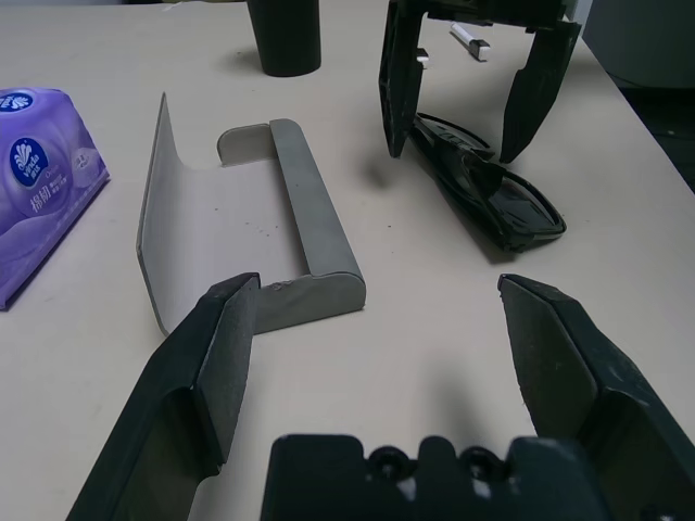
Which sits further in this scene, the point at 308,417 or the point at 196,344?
the point at 308,417

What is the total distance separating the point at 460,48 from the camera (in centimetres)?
47.4

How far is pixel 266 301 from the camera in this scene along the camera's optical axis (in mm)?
174

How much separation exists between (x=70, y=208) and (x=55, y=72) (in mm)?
362

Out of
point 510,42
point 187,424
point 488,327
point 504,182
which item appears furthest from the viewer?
point 510,42

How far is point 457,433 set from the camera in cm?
14.6

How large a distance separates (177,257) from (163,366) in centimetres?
14.5

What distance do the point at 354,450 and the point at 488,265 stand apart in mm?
163

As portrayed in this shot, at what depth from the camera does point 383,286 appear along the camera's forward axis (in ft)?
0.664

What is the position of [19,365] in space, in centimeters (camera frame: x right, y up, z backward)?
(-13.9, -4.4, -18.0)

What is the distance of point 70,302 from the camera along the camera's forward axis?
208 mm

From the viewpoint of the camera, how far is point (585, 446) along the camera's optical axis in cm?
8.3

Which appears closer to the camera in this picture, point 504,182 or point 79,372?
point 79,372

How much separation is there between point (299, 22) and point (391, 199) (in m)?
0.261

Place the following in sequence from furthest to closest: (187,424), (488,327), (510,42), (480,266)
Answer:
(510,42), (480,266), (488,327), (187,424)

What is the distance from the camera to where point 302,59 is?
433 millimetres

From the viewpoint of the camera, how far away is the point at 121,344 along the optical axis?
18.6 cm

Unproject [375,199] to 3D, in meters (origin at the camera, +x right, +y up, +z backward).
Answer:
(0.017, 0.038, -0.258)

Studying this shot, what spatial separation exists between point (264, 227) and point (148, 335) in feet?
0.282

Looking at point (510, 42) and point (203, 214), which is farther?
point (510, 42)

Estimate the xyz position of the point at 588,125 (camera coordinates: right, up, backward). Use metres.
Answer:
(0.180, 0.102, -0.316)

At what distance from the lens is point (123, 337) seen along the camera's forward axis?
0.189 metres

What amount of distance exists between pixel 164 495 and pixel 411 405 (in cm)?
10.1
